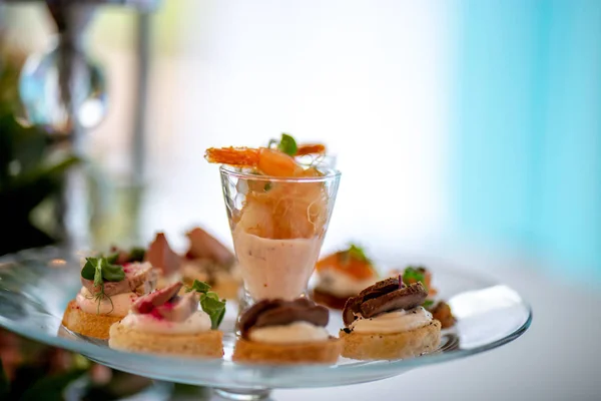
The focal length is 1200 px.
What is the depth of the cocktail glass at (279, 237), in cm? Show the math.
Edge pixels: (243, 169), (243, 307)
Actual size ≈ 6.7 cm
Size in pixels = 307 − 169 = 138 px
Depth = focal length × actual size / size in pixels = 1200 × 6.7 / 138 = 58.3 cm
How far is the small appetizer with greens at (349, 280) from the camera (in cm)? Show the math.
Edge pixels: (313, 297), (366, 255)
Actual size ≈ 4.1 cm
Size in pixels = √((366 − 313)² + (297 − 255)²) = 68 px
Depth = focal length × actual size / size in pixels = 1200 × 4.1 / 68 = 72.4 cm
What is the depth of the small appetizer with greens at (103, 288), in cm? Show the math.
Edge pixels: (134, 249), (99, 339)
Actual size ≈ 4.7 cm
Size in pixels = √((134 − 99)² + (339 − 249)²) = 97 px
Depth = focal length × actual size / size in pixels = 1200 × 4.7 / 97 = 58.1 cm
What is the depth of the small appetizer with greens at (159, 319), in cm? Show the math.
Edge pixels: (110, 327), (223, 334)
Actual size ≈ 5.0 cm
Size in pixels = √((223 − 110)² + (334 − 327)²) = 113 px
Depth = focal length × actual size / size in pixels = 1200 × 5.0 / 113 = 53.1 cm
